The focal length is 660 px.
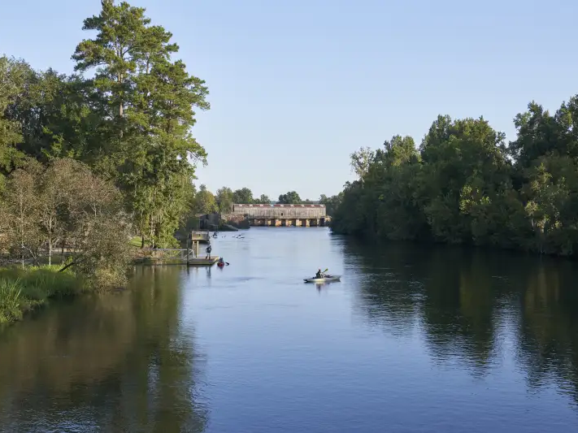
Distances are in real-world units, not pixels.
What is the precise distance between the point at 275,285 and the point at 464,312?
75.3ft

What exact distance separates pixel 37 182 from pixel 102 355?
32.9 m

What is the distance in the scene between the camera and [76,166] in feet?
224

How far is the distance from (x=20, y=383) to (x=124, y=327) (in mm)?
12596

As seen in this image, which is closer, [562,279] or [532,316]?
[532,316]

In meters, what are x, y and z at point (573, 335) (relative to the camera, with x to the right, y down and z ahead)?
(17.83, 7.49, 40.83)

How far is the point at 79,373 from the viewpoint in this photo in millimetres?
32365

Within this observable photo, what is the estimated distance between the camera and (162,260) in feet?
262

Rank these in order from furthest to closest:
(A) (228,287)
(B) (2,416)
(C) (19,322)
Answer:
(A) (228,287)
(C) (19,322)
(B) (2,416)

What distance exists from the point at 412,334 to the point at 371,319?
18.4ft

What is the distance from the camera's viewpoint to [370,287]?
213 feet

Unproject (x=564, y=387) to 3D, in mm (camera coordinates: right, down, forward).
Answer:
(12803, 7969, 30274)

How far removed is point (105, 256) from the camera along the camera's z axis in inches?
2147

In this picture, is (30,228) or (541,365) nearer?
(541,365)

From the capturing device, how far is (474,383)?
31199 mm

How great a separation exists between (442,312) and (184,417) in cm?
2827

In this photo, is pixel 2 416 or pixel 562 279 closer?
pixel 2 416

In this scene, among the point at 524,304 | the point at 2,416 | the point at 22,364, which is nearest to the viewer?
the point at 2,416

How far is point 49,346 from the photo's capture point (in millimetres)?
37577

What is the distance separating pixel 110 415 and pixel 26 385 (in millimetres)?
6163

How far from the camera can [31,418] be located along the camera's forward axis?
2594 cm

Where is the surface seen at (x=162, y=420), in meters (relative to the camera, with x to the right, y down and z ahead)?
(-4.96, 8.04, 25.95)

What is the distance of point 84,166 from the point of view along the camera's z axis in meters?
71.9
